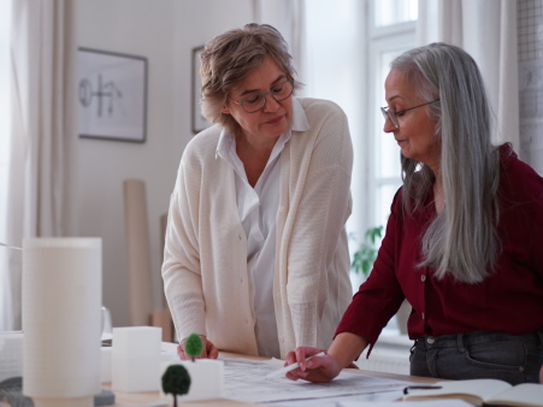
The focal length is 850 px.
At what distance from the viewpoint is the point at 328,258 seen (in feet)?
7.54

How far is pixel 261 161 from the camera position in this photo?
2.39 metres

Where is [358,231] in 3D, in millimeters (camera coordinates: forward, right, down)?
(4312, 436, 142)

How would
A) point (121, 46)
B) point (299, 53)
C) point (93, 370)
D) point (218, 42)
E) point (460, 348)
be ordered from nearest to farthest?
point (93, 370), point (460, 348), point (218, 42), point (299, 53), point (121, 46)

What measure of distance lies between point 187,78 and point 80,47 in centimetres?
67

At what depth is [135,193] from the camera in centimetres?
470

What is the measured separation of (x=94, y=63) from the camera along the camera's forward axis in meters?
4.71

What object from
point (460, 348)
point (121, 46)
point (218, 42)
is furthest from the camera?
point (121, 46)

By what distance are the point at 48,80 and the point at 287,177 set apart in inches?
94.5

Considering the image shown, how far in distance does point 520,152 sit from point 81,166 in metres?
2.45

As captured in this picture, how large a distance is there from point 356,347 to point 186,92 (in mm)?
3285

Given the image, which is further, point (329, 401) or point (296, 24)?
point (296, 24)

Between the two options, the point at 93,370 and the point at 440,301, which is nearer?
the point at 93,370

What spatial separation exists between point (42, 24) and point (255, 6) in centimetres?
109

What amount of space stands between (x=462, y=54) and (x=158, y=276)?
3302mm

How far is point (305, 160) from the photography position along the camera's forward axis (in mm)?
2279

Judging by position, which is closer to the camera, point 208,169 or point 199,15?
point 208,169

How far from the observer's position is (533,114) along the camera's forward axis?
3244 millimetres

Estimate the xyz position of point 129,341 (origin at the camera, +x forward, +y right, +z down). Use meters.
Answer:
(1.55, -0.26, 0.25)

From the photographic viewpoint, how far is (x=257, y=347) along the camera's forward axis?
232 centimetres

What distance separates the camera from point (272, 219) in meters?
2.32

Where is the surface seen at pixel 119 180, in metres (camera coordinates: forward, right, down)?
(4.84, -0.86, -0.13)

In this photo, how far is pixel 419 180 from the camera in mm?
2005
